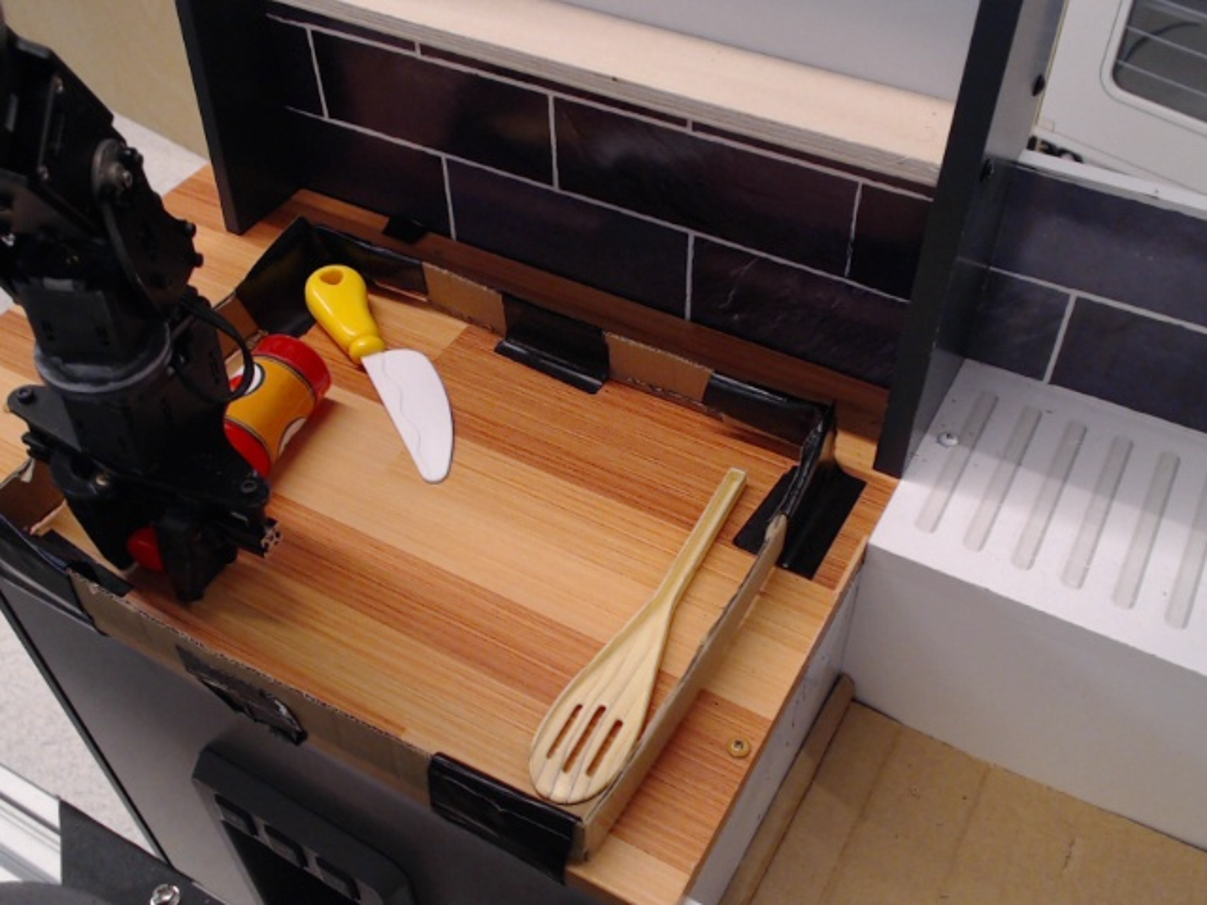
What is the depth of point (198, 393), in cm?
38.2
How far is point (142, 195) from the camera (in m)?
0.316
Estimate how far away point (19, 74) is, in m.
0.268
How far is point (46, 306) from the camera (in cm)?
32.5
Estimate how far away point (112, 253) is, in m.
0.327
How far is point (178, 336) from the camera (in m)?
0.360
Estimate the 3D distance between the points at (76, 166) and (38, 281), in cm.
4.9
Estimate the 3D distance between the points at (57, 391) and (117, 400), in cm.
1.7
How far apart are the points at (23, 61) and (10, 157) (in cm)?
2.3
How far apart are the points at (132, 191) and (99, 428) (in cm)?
8.9
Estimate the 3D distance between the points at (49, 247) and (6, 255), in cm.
1.2
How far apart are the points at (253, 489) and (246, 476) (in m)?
0.006
